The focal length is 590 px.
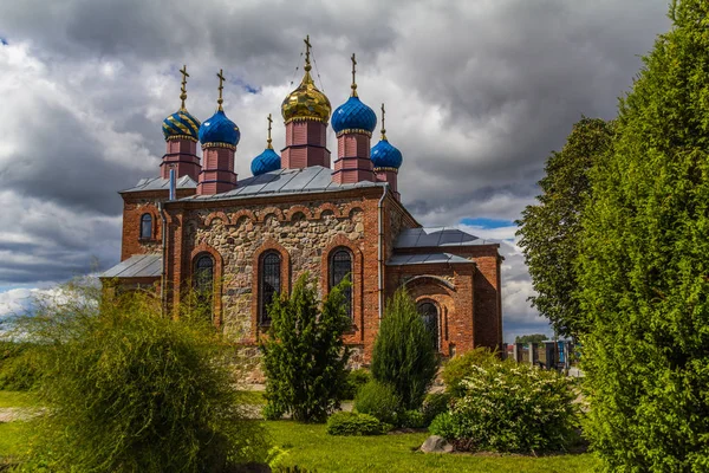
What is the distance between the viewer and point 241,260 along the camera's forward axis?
20938 mm

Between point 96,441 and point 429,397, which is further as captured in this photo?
point 429,397

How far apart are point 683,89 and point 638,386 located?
2.44 metres

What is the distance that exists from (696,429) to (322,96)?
22.0 meters

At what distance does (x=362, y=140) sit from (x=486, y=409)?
13780mm

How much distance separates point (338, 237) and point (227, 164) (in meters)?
6.19

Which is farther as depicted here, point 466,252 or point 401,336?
point 466,252

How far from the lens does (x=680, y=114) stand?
4.82m

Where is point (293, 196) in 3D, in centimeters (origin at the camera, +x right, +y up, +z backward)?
(-214, 139, -2061)

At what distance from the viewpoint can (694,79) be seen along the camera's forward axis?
4.71 meters

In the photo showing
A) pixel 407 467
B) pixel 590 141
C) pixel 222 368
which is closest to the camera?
pixel 222 368

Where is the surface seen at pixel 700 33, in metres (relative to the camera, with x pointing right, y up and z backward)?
(2.85, 1.67, -4.84)

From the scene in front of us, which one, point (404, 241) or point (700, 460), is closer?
point (700, 460)

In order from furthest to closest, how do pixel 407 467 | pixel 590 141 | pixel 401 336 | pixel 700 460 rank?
1. pixel 590 141
2. pixel 401 336
3. pixel 407 467
4. pixel 700 460

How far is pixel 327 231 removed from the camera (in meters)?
20.2

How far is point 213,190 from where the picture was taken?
22.5 metres

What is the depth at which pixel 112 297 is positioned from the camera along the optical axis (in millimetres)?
6992

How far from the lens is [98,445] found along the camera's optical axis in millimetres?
5793

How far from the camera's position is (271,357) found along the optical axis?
12.7 metres

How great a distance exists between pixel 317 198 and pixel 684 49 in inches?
633

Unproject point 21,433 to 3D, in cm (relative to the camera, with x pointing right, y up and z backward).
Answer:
(-352, -208, -621)

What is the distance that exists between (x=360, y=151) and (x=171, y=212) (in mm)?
7346

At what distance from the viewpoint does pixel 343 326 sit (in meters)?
13.0
